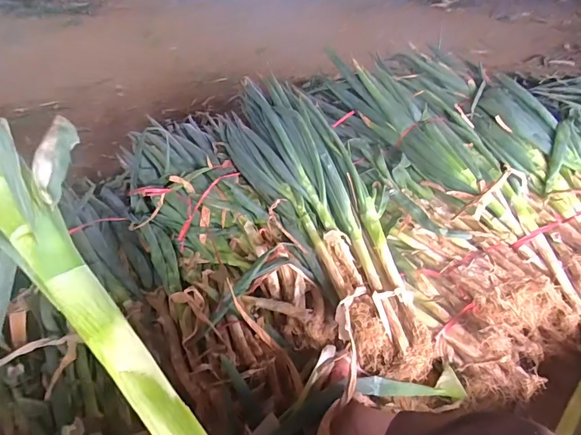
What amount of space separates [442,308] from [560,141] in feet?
2.284

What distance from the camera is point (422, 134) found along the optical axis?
1.187 metres

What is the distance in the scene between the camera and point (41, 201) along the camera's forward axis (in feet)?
0.887

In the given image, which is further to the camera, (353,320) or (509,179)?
(509,179)

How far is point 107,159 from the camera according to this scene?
187.8 cm

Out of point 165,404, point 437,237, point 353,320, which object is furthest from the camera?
point 437,237

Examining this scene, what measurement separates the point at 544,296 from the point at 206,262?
2.816ft

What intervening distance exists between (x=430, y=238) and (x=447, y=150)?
29.6 centimetres

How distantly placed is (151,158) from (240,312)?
69.2 centimetres

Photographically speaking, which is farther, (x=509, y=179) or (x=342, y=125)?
(x=342, y=125)

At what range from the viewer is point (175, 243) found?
1.186m

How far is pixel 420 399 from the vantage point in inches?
34.71

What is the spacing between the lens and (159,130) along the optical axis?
4.996 ft

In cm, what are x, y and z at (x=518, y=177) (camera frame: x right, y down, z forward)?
(65.4, -11.4, 111.3)

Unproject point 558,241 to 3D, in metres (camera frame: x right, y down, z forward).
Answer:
(0.708, 0.064, 1.013)

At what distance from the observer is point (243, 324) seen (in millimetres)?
955

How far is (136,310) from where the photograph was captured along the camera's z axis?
1.060 meters

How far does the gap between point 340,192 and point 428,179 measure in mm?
297

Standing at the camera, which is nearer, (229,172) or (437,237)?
(437,237)

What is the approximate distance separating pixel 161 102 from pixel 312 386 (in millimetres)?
2097

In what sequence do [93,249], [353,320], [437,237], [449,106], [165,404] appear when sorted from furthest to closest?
1. [449,106]
2. [93,249]
3. [437,237]
4. [353,320]
5. [165,404]

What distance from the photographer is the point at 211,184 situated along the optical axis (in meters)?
1.252

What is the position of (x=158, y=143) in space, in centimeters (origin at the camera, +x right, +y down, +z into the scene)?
(-45.0, -25.4, 145.1)
